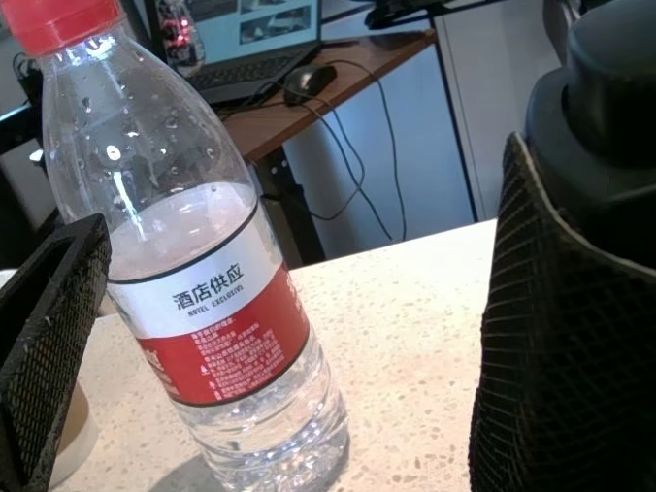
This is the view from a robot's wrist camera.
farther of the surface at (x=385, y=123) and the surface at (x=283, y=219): surface at (x=385, y=123)
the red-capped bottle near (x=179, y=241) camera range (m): 0.20
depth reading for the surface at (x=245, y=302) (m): 0.21
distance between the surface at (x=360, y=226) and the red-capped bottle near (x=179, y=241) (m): 1.57
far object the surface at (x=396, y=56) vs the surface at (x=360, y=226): surface at (x=360, y=226)
